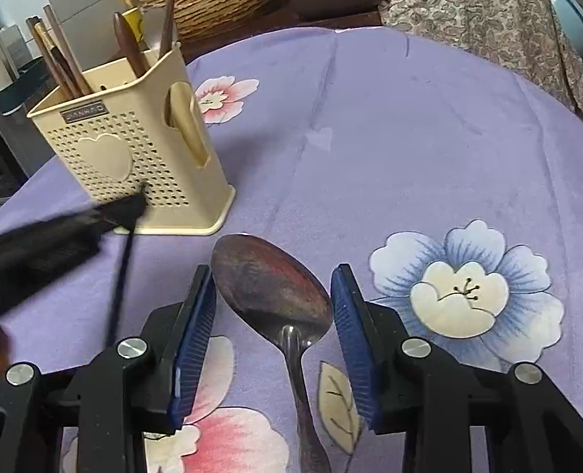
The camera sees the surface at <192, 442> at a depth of 21 cm.
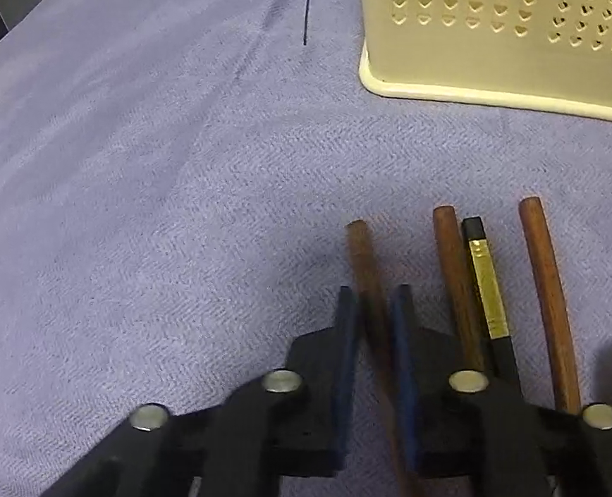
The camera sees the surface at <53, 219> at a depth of 16 cm.
